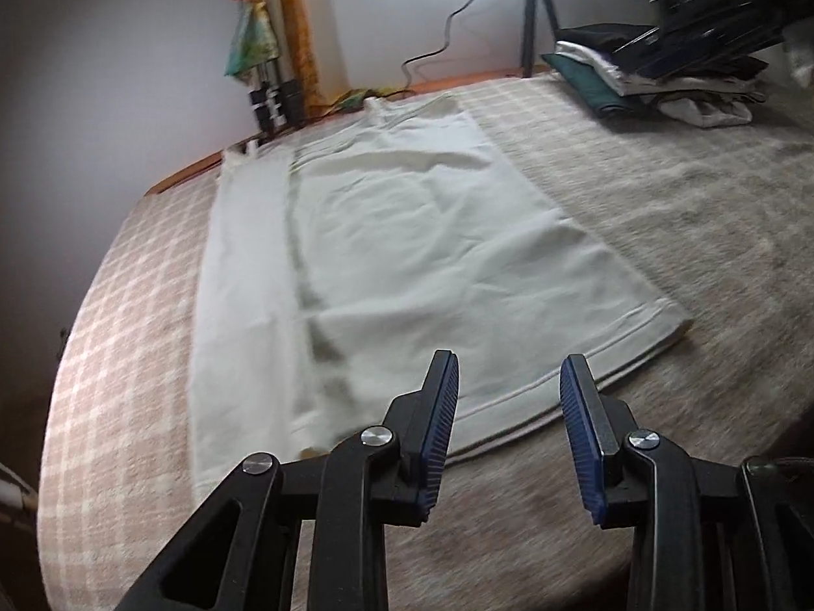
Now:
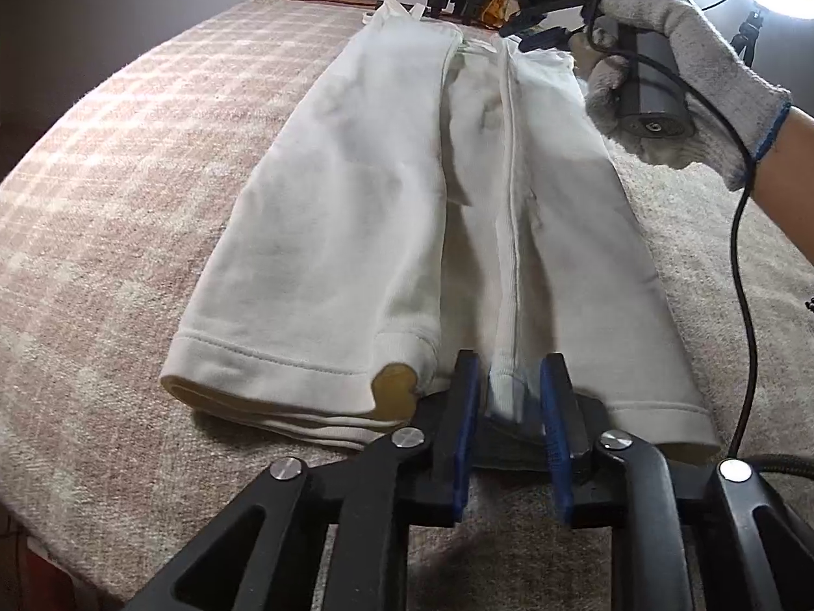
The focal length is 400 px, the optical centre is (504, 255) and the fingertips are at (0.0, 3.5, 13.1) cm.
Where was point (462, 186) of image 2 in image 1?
[318, 295]
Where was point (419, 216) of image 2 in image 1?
[291, 341]
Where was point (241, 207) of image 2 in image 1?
[194, 394]
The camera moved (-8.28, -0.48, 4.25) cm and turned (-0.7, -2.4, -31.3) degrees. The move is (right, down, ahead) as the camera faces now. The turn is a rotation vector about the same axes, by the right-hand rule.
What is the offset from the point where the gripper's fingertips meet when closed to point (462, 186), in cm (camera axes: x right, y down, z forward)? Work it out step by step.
In image 1: (318, 295)
Lens distortion: too large to triangulate
Depth ≈ 19.0 cm
Right of the camera = (x - centre x) · depth / focal length = (462 - 504) · 19.0 / 400 = -2.0 cm
Down from the camera = (y - centre y) · depth / focal length = (186 - 255) · 19.0 / 400 = -3.3 cm
Offset = (right, down, depth) - fingertips = (-2.0, -3.3, 19.0) - (0.0, 3.5, 13.1) = (-2.0, -6.8, 5.9) cm
Would the fingertips close on that exact spot? no
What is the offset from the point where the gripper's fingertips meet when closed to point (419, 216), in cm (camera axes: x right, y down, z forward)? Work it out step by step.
In image 1: (291, 341)
Lens distortion: too large to triangulate
Depth ≈ 15.6 cm
Right of the camera = (x - centre x) · depth / focal length = (419 - 504) · 15.6 / 400 = -3.3 cm
Down from the camera = (y - centre y) · depth / focal length = (216 - 255) · 15.6 / 400 = -1.5 cm
Offset = (right, down, depth) - fingertips = (-3.3, -1.5, 15.6) - (0.0, 3.5, 13.1) = (-3.3, -5.0, 2.5) cm
Would the fingertips close on that exact spot? no
